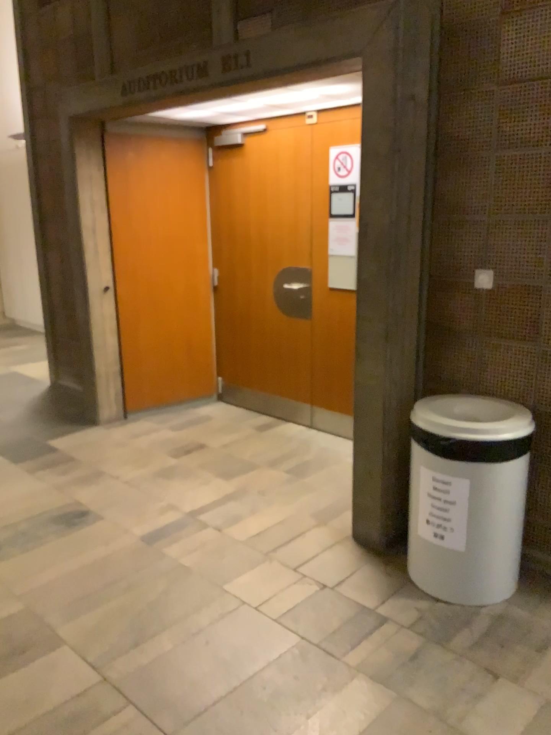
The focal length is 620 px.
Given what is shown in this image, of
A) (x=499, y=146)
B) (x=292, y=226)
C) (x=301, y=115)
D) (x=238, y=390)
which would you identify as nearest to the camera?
(x=499, y=146)

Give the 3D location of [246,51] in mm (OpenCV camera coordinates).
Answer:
(-128, -1428, 2867)

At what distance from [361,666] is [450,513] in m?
0.64

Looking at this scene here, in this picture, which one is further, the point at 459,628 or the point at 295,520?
the point at 295,520

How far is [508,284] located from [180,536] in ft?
6.06

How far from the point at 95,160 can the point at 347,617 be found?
3340mm

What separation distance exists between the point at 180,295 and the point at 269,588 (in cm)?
269

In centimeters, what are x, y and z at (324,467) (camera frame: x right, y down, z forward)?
(30, 65, 371)

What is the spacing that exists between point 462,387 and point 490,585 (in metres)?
0.83

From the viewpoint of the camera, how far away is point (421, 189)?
262 cm

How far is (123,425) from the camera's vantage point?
14.7 feet

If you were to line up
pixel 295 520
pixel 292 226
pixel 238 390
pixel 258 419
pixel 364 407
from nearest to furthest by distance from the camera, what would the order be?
pixel 364 407 → pixel 295 520 → pixel 292 226 → pixel 258 419 → pixel 238 390

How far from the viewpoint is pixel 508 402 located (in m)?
2.60

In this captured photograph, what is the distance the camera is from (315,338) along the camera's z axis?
4207 mm

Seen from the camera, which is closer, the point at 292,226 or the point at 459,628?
the point at 459,628

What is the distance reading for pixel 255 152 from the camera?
4305mm

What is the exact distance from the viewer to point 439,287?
8.93 ft

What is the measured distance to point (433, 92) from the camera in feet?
8.44

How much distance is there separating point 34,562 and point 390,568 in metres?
1.55

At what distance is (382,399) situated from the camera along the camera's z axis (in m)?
2.70

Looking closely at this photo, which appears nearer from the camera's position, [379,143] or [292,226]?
[379,143]

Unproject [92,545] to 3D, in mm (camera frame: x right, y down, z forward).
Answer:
(-840, 857, 2844)

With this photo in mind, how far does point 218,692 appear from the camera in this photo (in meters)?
1.98
